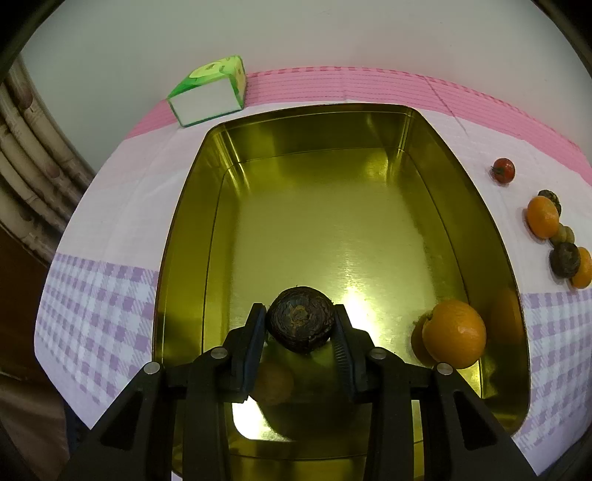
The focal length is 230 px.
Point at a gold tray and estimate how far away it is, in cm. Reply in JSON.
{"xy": [352, 202], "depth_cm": 16.3}
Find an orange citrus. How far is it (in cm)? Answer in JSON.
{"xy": [453, 335], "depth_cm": 8.4}
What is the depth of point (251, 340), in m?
0.09
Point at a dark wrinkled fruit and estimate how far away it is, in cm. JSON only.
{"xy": [300, 316], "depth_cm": 10.5}
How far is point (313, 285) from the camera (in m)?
0.14
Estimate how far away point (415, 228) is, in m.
0.15
